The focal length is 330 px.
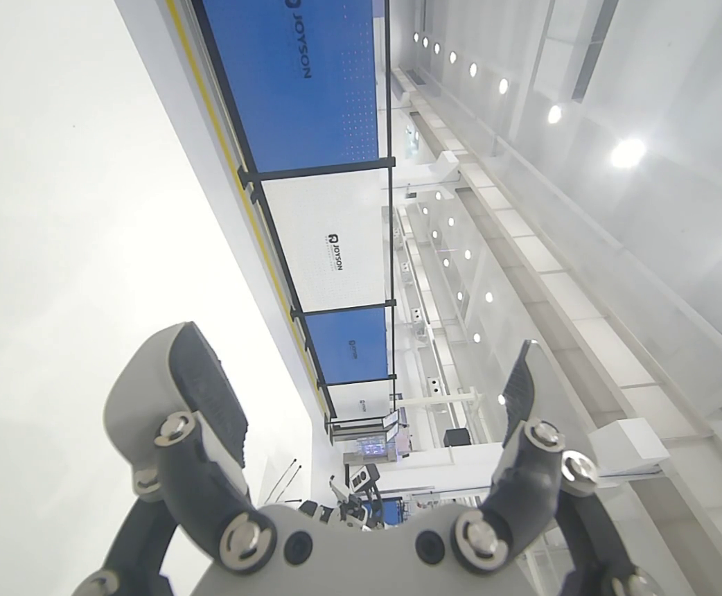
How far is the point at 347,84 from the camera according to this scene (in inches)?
77.07

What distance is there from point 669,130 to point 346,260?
3.89m

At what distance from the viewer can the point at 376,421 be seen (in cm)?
346.4

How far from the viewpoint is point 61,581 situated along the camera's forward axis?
0.18m

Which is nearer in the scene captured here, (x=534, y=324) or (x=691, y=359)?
(x=691, y=359)

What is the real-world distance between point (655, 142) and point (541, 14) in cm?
276.4

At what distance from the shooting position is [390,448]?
3671 millimetres

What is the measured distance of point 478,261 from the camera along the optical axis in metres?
6.29

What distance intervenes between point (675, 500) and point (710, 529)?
0.43m

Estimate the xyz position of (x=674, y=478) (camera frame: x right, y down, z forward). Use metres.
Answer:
(3.337, 1.909, 3.027)

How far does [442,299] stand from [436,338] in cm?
96.9

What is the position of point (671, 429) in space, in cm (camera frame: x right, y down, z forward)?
(352.6, 148.3, 331.1)

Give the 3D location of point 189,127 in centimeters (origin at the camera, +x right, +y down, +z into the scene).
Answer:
(-87.1, -85.7, 167.4)

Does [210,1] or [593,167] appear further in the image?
[593,167]

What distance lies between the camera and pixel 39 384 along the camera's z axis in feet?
0.64

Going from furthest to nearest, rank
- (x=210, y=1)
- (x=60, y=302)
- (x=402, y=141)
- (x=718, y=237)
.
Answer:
(x=402, y=141)
(x=718, y=237)
(x=210, y=1)
(x=60, y=302)

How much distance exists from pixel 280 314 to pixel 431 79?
7.96m

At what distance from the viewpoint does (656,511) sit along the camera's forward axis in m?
3.29

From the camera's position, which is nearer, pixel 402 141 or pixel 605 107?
pixel 605 107

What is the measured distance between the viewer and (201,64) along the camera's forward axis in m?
1.87

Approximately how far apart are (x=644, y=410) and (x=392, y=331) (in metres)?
3.25

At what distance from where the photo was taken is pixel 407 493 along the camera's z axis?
11.348ft

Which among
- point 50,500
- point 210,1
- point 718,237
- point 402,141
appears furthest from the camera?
point 402,141
